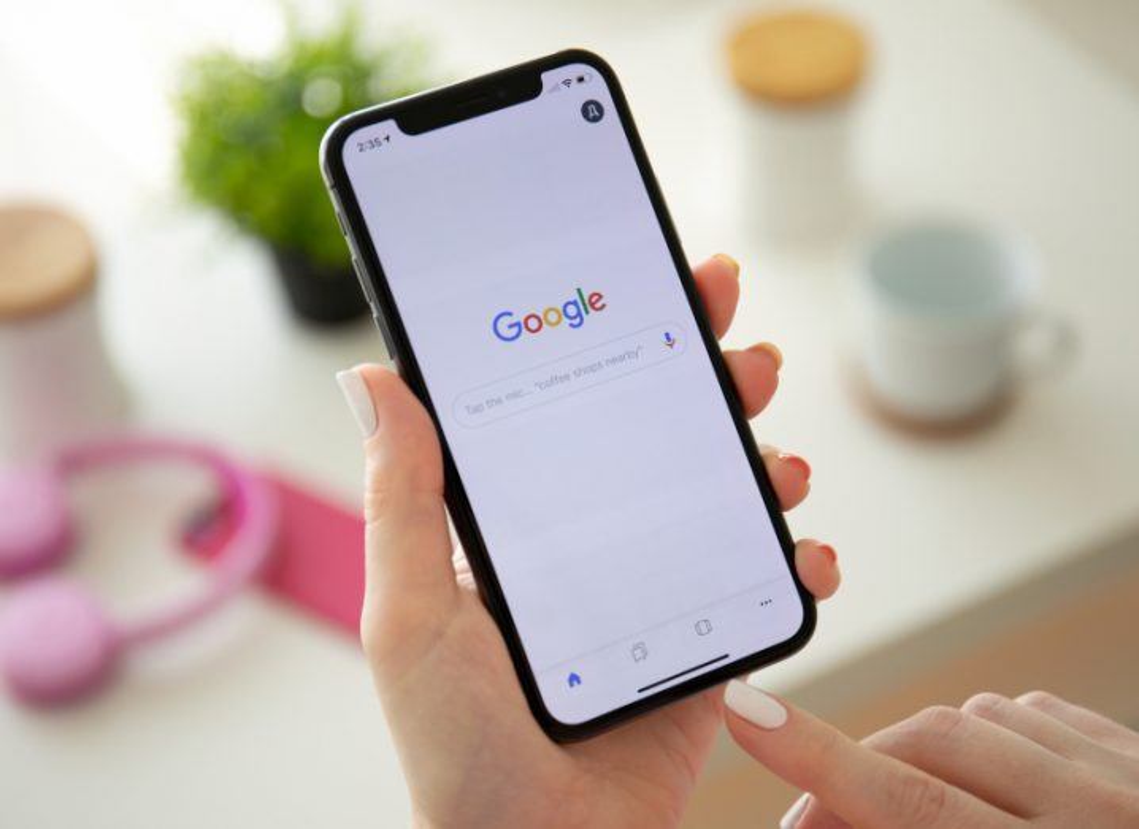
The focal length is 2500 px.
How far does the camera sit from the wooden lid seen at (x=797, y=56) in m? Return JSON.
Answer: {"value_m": 1.45}
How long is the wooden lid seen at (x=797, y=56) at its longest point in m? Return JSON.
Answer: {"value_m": 0.08}
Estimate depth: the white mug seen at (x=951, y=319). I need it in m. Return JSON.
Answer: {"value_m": 1.34}
